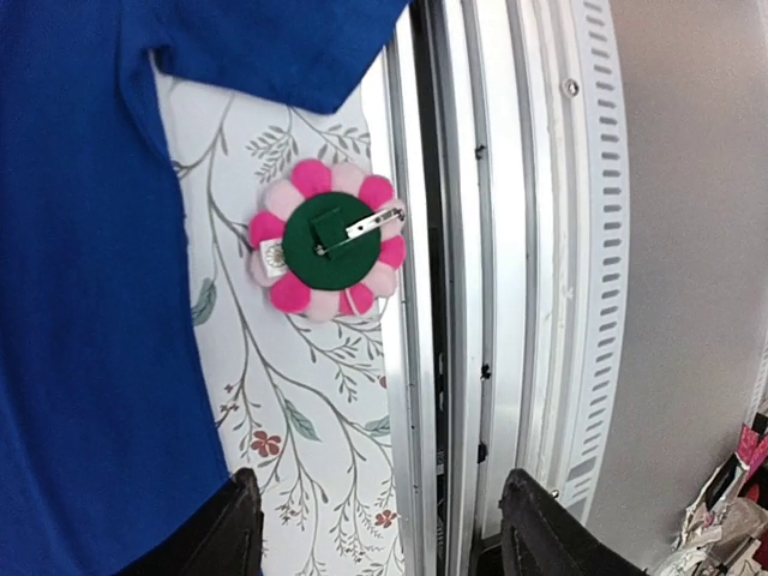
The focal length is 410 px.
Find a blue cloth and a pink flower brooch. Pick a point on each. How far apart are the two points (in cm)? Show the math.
Blue cloth: pixel (111, 450), depth ≈ 16.3 cm
Pink flower brooch: pixel (327, 240), depth ≈ 16.5 cm
Offset across the image ≈ 15.3 cm
Depth offset = 16.5 - 16.3 = 0.2 cm
Straight-line distance = √(offset across the image² + depth offset²) = √(15.3² + 0.2²) = 15.3 cm
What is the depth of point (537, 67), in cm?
19.3
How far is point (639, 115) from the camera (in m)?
0.221
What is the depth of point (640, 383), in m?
0.268
